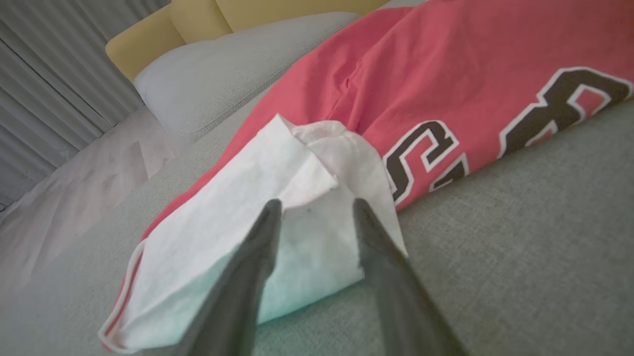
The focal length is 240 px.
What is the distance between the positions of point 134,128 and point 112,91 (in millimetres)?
938

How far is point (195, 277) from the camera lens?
0.362 feet

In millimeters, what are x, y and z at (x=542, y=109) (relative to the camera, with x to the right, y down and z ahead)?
(110, -34, 115)

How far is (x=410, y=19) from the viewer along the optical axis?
0.157m

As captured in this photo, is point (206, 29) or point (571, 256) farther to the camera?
point (206, 29)

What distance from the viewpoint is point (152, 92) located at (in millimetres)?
984

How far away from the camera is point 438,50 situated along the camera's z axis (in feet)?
0.453

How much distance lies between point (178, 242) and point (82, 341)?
0.362ft

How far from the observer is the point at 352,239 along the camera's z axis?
107mm

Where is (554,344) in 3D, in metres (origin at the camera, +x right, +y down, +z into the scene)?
(0.080, 0.056, 0.074)

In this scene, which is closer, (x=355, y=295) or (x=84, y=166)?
(x=355, y=295)

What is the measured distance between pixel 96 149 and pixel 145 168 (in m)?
1.527

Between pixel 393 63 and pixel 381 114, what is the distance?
0.116 feet

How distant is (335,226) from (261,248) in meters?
0.038

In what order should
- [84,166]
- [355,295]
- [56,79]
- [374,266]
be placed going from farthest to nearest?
1. [56,79]
2. [84,166]
3. [355,295]
4. [374,266]

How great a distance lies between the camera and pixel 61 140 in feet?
8.364

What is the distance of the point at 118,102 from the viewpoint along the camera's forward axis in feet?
9.080

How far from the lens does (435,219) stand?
11.3 cm

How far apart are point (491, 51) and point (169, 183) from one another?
28.6 centimetres

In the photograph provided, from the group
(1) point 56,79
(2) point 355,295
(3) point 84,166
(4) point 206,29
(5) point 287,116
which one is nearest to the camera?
(2) point 355,295

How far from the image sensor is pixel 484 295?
0.089 meters

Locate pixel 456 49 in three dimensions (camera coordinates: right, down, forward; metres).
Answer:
(0.078, -0.073, 0.137)

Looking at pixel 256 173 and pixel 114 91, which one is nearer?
pixel 256 173
